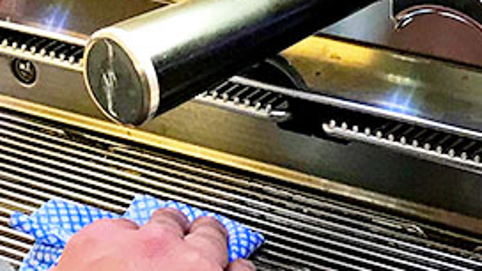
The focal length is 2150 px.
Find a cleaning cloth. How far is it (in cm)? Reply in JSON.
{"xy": [82, 215], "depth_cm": 87.1}
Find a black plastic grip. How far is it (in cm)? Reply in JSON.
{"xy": [231, 29], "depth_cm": 68.3}
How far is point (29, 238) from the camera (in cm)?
87.1
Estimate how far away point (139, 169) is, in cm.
94.8
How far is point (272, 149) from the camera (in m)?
0.941
